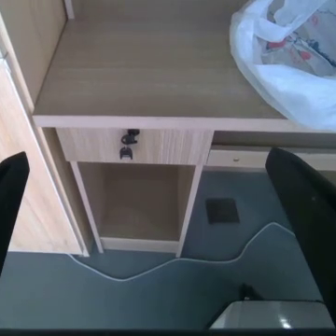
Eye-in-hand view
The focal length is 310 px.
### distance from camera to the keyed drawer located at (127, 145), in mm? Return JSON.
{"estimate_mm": 586}

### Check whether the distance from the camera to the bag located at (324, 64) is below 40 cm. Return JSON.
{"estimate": false}

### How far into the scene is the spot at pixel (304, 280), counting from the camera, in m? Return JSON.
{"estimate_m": 1.136}

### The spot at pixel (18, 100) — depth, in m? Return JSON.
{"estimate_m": 0.478}

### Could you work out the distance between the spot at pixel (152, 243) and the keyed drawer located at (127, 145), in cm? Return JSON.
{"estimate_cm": 53.6}

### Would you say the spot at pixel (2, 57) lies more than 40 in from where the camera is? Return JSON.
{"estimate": false}

